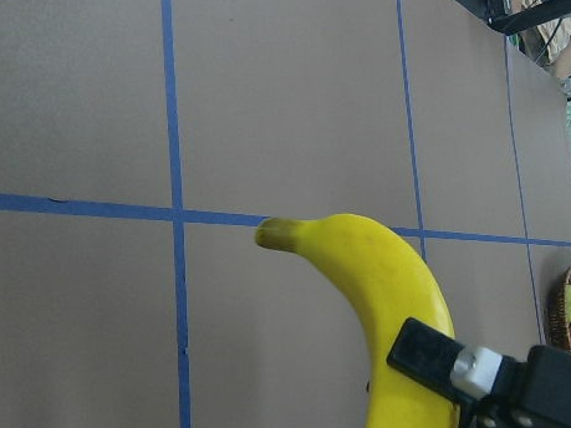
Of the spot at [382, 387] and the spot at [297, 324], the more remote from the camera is the spot at [297, 324].
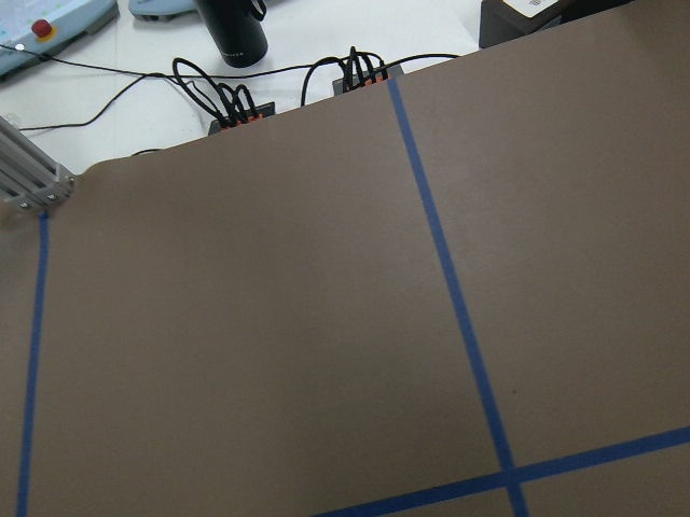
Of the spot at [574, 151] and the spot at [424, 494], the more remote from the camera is the spot at [574, 151].
